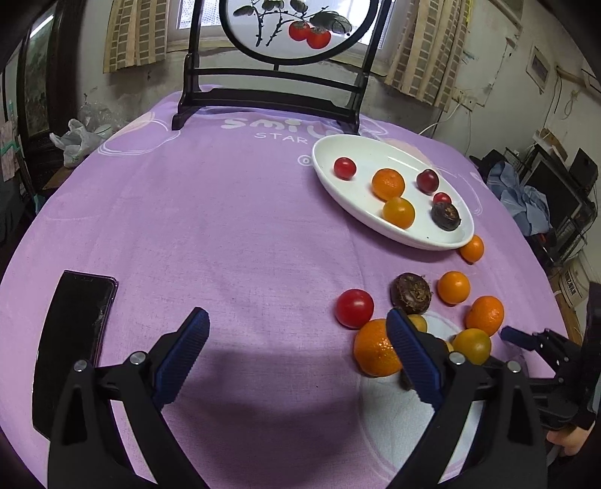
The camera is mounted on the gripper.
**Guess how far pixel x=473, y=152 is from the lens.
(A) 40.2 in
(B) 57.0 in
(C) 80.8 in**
A

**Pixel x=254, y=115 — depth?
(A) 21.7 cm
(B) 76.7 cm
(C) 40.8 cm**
C

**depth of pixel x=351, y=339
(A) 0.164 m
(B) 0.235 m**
A

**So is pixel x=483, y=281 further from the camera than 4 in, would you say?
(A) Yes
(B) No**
A

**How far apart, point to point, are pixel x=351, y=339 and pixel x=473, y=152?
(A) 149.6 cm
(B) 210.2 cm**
A

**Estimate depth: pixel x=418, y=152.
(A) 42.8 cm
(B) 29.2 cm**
A

